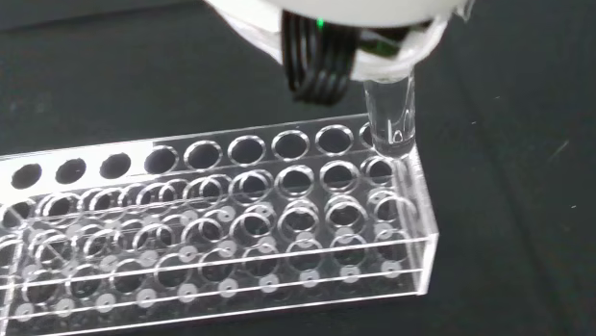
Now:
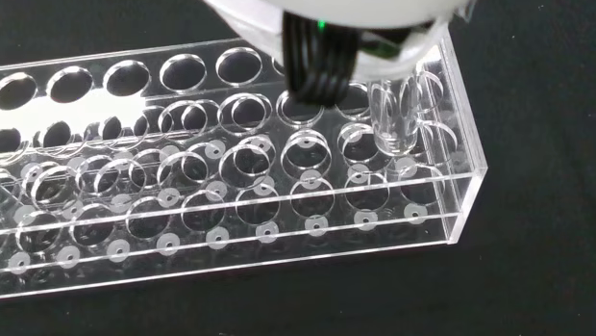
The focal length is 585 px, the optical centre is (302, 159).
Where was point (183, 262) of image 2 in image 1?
[198, 308]
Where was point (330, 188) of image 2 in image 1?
[319, 247]
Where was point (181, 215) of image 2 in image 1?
[198, 268]
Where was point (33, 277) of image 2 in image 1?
[74, 320]
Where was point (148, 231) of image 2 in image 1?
[172, 282]
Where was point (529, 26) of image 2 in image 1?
[487, 113]
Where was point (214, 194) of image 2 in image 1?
[225, 252]
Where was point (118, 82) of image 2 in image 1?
[153, 162]
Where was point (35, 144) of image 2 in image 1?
[82, 210]
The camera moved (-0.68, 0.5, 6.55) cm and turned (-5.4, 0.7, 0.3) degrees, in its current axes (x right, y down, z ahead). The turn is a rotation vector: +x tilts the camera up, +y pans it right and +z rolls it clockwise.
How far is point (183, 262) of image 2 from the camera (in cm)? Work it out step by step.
Same point in image 1: (198, 308)
Lens distortion: small
Without the rotation = (198, 308) rotated by (5.4, -0.7, -0.3) degrees = (193, 251)
Disparity in y = 251 - 262 = -11 px
Pixels from centre = 251 - 159 = 92 px
Depth = (focal length * move down - pixels from centre * move ahead) / disparity = (585 * 0.5 - 92 * 6.55) / (-11) = (292.5 - 602.6) / (-11) = -310.1 / (-11) = 28.2 cm
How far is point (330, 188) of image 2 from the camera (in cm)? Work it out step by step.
Same point in image 1: (319, 247)
Lens distortion: small
Without the rotation = (319, 247) rotated by (5.4, -0.7, -0.3) degrees = (312, 191)
Disparity in x = 312 - 330 = -18 px
Pixels from centre = 312 - 302 = 10 px
Depth = (focal length * move right - pixels from centre * move ahead) / disparity = (585 * (-0.68) - 10 * 6.55) / (-18) = (-397.8 - 65.5) / (-18) = -463.3 / (-18) = 25.7 cm
